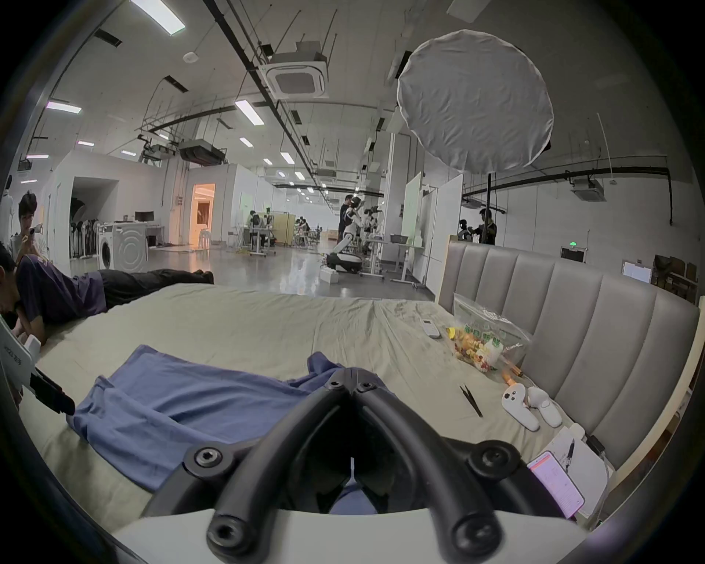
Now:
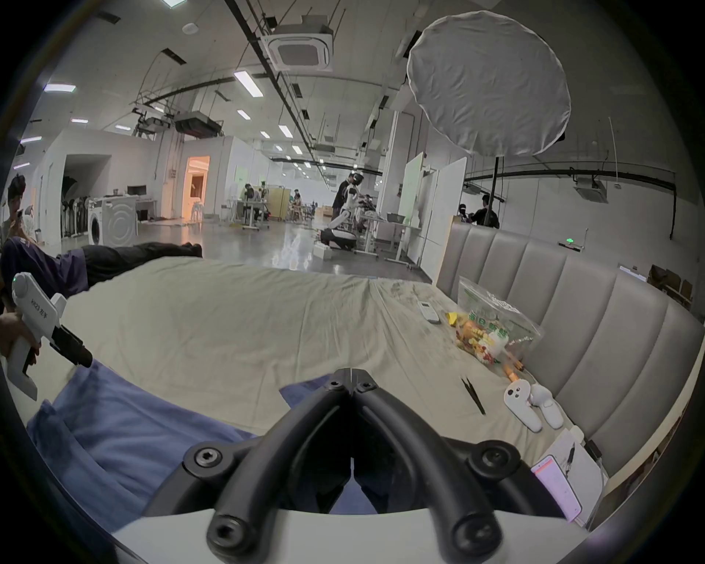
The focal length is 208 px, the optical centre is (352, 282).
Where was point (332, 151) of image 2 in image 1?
[334, 176]
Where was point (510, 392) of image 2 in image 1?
[507, 396]
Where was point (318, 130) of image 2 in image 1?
[319, 156]
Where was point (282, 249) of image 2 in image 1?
[289, 275]
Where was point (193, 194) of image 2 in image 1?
[199, 221]
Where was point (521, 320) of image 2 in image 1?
[512, 328]
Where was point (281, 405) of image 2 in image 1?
hidden
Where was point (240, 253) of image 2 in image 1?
[248, 279]
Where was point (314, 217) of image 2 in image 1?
[319, 242]
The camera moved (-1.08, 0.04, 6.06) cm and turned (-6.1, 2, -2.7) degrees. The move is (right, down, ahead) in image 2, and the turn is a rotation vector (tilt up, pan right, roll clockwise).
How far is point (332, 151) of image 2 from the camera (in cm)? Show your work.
In image 1: (334, 176)
Lens distortion: too large to triangulate
Depth ≈ 665.9 cm
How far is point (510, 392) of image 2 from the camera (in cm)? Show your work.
In image 1: (507, 396)
Lens distortion: too large to triangulate
Depth ≈ 32.8 cm
